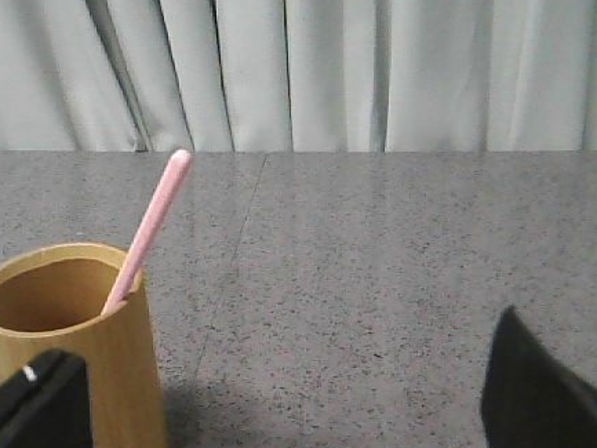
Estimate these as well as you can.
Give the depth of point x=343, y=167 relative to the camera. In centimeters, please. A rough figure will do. 76 centimeters
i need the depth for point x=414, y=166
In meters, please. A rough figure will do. 0.75 meters
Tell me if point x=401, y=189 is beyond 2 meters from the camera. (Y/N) N
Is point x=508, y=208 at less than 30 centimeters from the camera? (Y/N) N
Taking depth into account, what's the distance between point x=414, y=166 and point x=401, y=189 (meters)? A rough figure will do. 0.06 meters
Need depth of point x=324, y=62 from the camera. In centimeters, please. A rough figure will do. 75 centimeters
